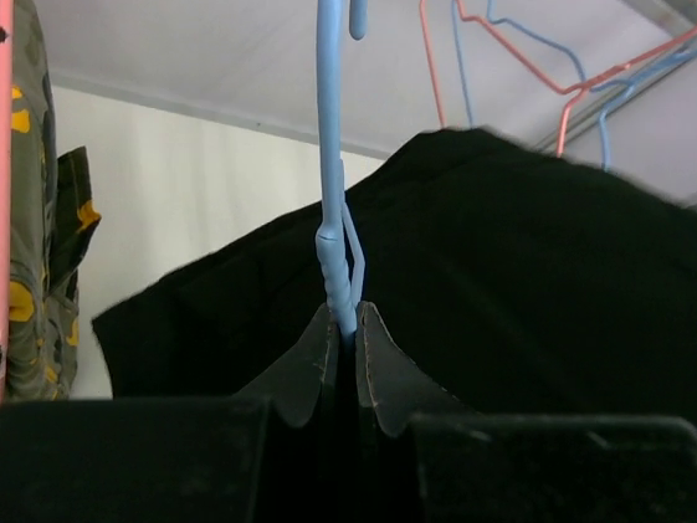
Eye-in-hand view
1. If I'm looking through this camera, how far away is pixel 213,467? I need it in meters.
That's 0.032 metres.
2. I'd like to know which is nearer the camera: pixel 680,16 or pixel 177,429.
Pixel 177,429 is the nearer one.
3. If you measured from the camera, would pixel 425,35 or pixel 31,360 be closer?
I'd say pixel 31,360.
